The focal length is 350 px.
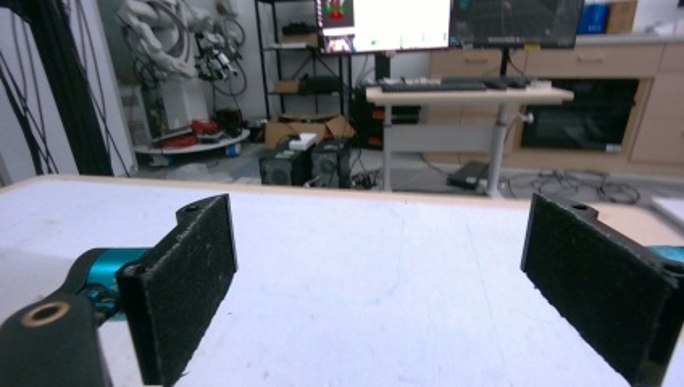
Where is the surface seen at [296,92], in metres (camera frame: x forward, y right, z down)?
(3.195, -0.416, -0.914)

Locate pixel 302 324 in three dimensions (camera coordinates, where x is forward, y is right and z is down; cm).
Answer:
(26.2, -2.9, 9.9)

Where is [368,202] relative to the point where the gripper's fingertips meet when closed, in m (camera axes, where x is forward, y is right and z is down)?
(0.350, 0.027, 0.006)

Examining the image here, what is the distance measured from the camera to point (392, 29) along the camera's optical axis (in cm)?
165.6

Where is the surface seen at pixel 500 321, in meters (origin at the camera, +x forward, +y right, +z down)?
(0.259, 0.118, 0.096)

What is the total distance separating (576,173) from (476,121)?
822 mm

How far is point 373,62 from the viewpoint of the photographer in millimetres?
3197

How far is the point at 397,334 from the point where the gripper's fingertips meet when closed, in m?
0.171

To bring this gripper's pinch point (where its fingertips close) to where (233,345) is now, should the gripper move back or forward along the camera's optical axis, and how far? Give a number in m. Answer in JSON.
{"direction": "forward", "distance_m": 0.132}

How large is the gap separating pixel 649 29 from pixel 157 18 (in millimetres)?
3435

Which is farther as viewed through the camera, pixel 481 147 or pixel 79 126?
pixel 481 147

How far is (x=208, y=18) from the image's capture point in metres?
3.034

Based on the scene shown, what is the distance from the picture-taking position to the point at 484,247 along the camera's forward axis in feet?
1.161

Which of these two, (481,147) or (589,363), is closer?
(589,363)

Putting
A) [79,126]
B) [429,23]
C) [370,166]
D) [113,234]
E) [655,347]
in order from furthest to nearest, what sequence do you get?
[370,166] → [429,23] → [79,126] → [113,234] → [655,347]

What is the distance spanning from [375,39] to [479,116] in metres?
1.106

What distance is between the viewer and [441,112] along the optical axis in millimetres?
2494

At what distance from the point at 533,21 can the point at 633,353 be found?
1909 mm

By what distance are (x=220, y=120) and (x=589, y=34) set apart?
297.3 cm

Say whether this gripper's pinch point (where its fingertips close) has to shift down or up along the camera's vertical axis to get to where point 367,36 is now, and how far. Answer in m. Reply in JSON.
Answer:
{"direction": "up", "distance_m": 0.758}

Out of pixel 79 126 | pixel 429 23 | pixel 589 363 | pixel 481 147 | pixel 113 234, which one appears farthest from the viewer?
pixel 481 147

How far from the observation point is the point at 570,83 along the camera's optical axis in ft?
7.580

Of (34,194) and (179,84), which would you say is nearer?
(34,194)

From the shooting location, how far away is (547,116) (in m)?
2.428

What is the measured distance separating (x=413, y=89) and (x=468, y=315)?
1.359 m

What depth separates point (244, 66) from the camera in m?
3.375

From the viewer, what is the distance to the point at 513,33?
1.632 m
